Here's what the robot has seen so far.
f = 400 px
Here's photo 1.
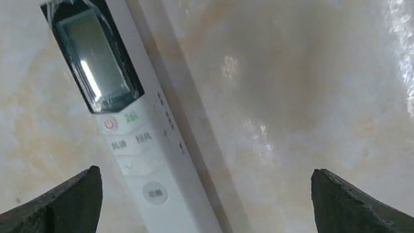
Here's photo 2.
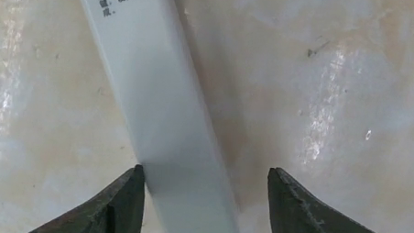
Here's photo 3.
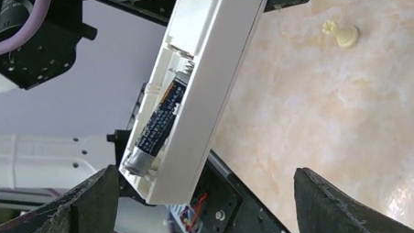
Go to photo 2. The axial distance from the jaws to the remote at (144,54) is 2.5 cm.
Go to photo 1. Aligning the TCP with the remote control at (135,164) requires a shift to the left.
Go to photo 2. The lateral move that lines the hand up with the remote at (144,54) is 2.1 cm to the left.
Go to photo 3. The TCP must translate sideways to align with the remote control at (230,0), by 0.9 cm to the right.
